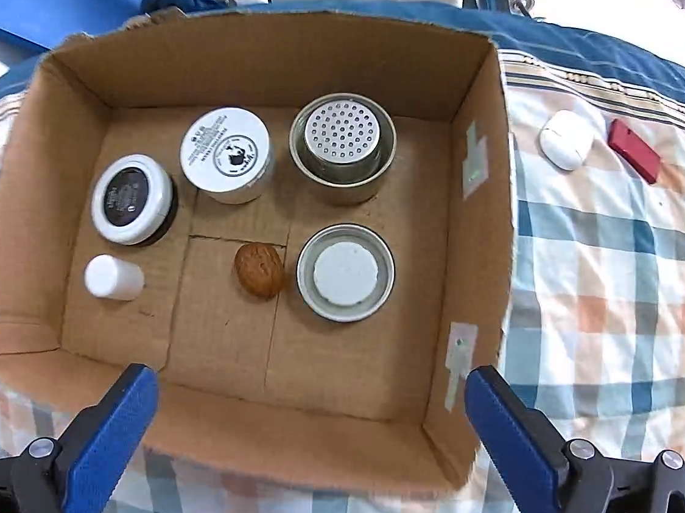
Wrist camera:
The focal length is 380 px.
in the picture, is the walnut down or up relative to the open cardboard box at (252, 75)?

Down

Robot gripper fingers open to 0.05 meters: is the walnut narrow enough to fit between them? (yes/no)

Yes

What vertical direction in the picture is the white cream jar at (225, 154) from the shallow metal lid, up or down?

Up

